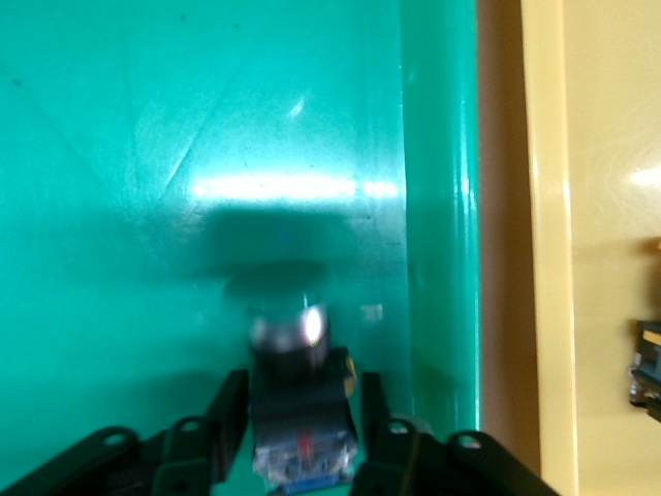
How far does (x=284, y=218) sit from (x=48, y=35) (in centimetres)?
11.2

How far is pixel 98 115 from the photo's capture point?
153 millimetres

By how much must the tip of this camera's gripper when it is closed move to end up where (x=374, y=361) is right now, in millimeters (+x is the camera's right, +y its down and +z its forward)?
(28, -12, 6)

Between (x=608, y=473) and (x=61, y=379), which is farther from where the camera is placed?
(x=608, y=473)

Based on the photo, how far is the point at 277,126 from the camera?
0.159 m

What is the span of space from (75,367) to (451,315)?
15.1 cm

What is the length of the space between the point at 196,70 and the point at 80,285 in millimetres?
97

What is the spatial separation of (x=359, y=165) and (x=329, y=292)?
54mm

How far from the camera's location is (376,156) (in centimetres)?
16.3

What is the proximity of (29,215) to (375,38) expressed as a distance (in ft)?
0.503

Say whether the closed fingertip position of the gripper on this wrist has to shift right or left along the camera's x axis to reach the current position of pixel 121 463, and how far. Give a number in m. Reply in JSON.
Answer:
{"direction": "left", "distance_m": 0.044}

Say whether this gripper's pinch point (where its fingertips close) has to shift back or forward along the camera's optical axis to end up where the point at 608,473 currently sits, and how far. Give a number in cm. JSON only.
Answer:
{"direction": "forward", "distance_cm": 2.2}

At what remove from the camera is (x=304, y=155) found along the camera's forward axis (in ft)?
0.529

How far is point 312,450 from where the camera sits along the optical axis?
0.134 metres

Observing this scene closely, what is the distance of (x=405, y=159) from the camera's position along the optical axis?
0.164 metres

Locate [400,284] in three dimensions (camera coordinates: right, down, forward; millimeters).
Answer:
(28, 15, 168)

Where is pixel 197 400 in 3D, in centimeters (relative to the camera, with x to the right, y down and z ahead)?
(-5.6, 6.3, 16.6)

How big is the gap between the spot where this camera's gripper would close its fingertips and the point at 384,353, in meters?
0.037

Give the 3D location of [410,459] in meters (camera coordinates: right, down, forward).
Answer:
(0.020, 0.054, 0.102)

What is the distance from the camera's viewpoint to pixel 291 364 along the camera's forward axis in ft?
0.459

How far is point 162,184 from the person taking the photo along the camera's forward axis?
0.158 meters

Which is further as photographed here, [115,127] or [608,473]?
[608,473]

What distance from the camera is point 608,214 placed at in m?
0.173

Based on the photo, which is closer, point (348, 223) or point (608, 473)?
point (348, 223)

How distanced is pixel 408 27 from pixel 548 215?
0.298 ft
